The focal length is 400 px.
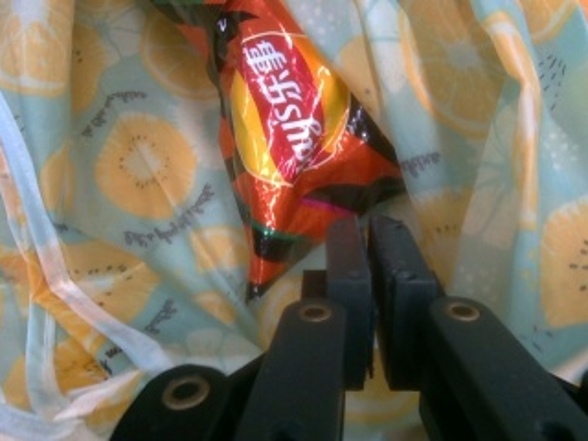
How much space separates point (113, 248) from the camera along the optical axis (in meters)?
0.17

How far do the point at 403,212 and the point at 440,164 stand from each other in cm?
1.9

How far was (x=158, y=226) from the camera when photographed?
16.9 centimetres

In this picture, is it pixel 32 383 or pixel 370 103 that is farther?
pixel 32 383

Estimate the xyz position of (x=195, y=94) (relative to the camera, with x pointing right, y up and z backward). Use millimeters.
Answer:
(-43, 55, -179)

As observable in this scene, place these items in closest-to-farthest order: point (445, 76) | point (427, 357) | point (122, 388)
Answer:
point (427, 357) → point (445, 76) → point (122, 388)

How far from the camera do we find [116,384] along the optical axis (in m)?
0.15

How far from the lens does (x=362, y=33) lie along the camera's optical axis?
11.4cm

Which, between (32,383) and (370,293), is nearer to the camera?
(370,293)

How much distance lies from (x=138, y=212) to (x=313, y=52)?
0.10m

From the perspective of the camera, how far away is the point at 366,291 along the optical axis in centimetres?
7.5

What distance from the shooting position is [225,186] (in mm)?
172

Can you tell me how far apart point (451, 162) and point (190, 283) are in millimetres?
108

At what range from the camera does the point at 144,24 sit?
0.588 feet

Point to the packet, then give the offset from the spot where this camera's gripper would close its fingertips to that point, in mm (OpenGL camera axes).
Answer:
(294,118), offset (-18, 38, -13)

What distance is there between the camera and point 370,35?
112 millimetres

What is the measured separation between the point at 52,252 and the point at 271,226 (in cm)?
9.2

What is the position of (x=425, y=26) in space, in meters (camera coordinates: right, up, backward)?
(0.038, 0.056, -0.112)

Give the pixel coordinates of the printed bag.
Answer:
(581, 239)
